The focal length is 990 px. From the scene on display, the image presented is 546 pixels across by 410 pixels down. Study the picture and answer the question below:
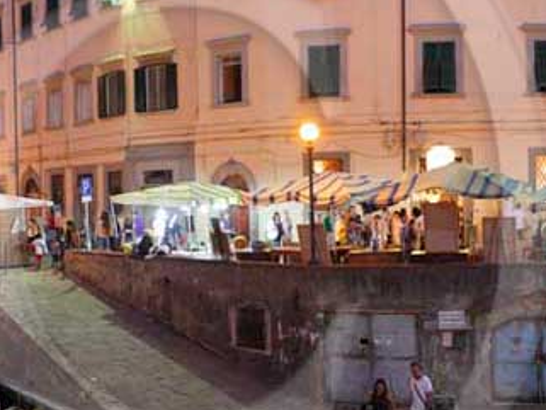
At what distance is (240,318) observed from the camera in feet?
82.1

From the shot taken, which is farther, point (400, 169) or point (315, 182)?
point (400, 169)

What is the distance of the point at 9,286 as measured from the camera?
30592mm

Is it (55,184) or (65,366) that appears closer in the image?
(65,366)

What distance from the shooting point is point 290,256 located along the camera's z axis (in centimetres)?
2494

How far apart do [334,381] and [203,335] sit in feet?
14.9

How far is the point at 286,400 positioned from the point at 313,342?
148 cm

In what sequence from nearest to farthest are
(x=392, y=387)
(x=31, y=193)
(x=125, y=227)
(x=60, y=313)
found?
1. (x=392, y=387)
2. (x=60, y=313)
3. (x=125, y=227)
4. (x=31, y=193)

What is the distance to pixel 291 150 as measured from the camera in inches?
1251

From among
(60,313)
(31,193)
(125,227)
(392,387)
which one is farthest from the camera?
(31,193)

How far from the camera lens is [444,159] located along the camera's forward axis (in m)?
29.9

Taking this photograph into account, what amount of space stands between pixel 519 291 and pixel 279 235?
843cm

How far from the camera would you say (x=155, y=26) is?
34.4m

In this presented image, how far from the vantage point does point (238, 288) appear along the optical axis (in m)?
25.0

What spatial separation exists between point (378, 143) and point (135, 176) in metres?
9.00

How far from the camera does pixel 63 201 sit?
129ft

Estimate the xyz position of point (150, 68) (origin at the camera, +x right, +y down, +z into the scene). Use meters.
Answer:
(-4.32, -4.80, 34.72)

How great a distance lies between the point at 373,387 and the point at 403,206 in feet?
28.5

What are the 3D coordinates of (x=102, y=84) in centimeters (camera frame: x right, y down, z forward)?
(-637, -454, 3673)

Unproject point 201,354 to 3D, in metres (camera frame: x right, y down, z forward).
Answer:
(-1.86, 3.88, 25.68)

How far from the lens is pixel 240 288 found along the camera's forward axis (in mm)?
24984

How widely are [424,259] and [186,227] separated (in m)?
11.5

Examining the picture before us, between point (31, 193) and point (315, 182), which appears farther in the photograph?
point (31, 193)
